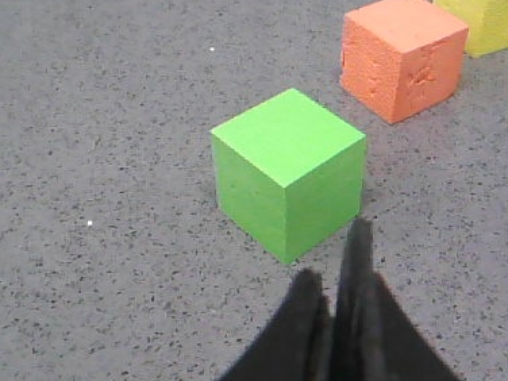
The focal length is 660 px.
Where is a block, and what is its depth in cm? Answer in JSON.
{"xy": [288, 157], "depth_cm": 34.2}
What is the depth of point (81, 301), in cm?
34.5
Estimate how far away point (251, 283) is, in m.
0.358
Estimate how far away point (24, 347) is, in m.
0.325
